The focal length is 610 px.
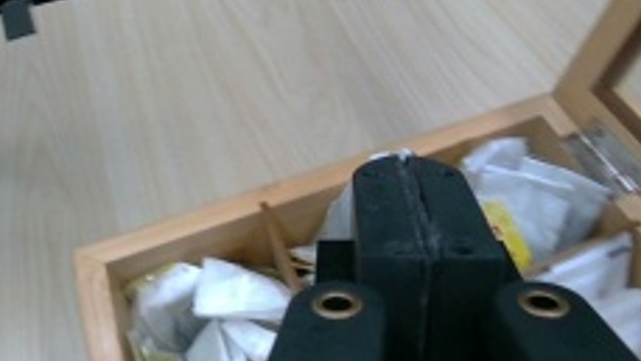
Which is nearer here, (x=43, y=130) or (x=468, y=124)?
(x=468, y=124)

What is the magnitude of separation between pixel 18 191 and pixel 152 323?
0.165m

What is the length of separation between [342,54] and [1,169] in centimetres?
23.1

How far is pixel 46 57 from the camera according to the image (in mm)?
439

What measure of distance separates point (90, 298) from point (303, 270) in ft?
0.281

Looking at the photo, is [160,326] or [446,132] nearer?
[160,326]

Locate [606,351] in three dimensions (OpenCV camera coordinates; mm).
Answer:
(30, 18, 63)

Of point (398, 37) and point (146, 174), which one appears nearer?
point (146, 174)

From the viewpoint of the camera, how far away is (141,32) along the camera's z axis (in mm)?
451

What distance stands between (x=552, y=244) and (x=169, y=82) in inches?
10.81

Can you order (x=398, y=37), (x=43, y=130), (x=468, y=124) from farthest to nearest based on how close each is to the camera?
1. (x=398, y=37)
2. (x=43, y=130)
3. (x=468, y=124)

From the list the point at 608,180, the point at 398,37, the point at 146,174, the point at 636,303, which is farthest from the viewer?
the point at 398,37

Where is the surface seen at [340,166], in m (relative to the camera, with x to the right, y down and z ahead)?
(0.009, -0.006, 0.270)

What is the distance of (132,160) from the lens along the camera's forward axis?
0.377 metres

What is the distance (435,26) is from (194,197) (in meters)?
0.216

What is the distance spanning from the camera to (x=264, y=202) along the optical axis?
0.852 ft

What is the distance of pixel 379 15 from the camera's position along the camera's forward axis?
1.477 feet

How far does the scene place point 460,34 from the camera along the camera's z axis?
1.421 ft

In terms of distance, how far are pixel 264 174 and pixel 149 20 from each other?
177 mm

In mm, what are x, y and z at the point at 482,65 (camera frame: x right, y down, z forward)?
(112, -79, 413)

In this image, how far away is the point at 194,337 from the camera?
261mm

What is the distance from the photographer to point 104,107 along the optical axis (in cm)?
40.5

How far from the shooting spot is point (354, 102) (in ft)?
1.307
